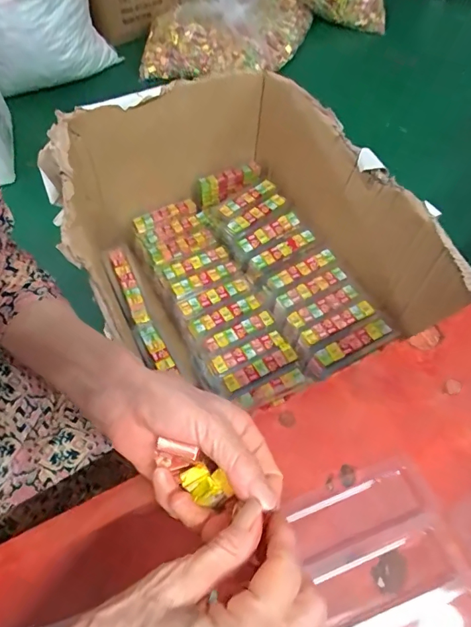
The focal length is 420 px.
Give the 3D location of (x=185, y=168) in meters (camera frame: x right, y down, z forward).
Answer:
(-0.090, -0.258, 0.752)

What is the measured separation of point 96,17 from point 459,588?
6.887ft

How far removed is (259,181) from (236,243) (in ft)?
0.59

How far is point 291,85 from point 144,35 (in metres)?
1.39

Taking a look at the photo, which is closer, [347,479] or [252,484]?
[252,484]

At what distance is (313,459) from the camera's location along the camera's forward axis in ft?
0.98

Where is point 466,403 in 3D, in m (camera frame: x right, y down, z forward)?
(0.175, 0.069, 0.318)

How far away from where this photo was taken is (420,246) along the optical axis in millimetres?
551

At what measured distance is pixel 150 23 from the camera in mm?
1697

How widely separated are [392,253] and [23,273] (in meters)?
0.48

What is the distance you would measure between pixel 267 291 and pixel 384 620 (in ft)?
1.67

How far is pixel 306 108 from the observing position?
651 millimetres

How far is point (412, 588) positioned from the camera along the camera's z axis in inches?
10.13

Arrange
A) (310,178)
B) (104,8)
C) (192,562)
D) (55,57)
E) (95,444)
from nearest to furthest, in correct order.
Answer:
(192,562)
(95,444)
(310,178)
(55,57)
(104,8)

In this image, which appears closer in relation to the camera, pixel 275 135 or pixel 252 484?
pixel 252 484

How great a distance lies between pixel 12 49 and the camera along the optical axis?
1.50 metres

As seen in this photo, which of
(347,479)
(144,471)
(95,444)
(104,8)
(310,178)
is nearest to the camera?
(144,471)

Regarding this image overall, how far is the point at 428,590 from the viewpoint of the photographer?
255 mm

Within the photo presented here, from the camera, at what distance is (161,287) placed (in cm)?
74.2

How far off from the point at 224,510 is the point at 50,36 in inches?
68.44

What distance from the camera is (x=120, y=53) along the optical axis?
1.73m

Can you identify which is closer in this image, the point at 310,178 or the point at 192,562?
the point at 192,562

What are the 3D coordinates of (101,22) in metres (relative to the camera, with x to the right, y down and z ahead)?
(-0.540, -1.166, 1.697)
